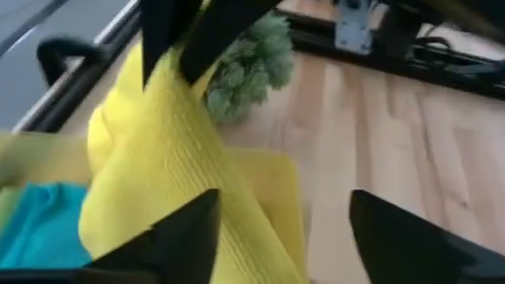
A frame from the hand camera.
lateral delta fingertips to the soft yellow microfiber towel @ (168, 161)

Left by 0.042 m

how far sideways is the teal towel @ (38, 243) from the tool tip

Left by 0.167 m

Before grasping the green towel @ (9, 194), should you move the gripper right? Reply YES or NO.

NO

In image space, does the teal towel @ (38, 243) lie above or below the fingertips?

Below

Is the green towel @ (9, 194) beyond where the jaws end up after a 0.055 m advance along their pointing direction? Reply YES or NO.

YES

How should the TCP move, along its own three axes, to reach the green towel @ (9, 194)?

Left by 0.207 m, then down by 0.067 m, then forward by 0.128 m

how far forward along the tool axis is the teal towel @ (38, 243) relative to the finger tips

0.094 m

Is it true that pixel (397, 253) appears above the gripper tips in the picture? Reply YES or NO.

NO

